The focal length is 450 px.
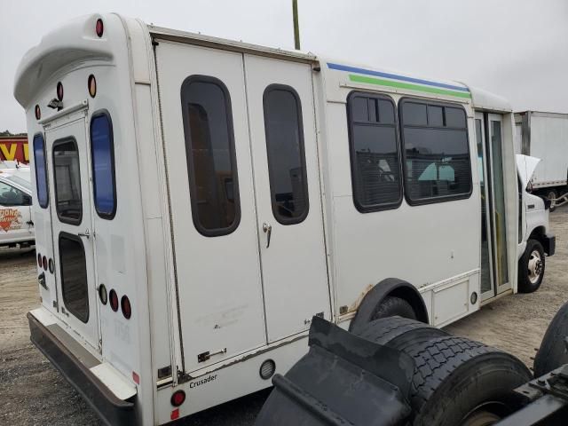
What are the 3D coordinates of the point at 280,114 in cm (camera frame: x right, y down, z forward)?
(-3, -69, 311)

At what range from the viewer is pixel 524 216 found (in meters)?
5.78

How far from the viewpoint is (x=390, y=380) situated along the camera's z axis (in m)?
1.78

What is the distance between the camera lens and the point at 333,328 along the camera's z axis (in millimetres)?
2092

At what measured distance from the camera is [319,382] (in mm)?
2008

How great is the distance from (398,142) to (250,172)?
163cm

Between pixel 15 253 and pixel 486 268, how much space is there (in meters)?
11.0

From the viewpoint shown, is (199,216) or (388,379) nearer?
(388,379)

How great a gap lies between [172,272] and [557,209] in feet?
63.4

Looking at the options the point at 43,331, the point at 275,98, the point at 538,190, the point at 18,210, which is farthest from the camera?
the point at 538,190

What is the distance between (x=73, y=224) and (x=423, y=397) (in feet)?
9.07

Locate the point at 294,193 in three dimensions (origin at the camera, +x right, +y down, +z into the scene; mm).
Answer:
(73, -142, 3170)

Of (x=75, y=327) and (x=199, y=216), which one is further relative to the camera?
(x=75, y=327)

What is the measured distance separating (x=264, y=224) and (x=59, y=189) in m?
1.85

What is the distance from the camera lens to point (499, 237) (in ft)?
17.7

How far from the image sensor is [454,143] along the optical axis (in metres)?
4.61

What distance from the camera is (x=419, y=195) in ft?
13.6

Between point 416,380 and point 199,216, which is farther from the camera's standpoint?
point 199,216

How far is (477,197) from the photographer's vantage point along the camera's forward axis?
191 inches

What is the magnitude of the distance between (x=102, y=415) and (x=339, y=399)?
1579 millimetres

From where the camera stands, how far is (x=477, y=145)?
4.99 metres

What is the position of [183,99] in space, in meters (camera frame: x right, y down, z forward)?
(-0.60, -0.67, 2.64)

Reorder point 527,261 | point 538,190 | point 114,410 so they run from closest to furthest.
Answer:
point 114,410, point 527,261, point 538,190
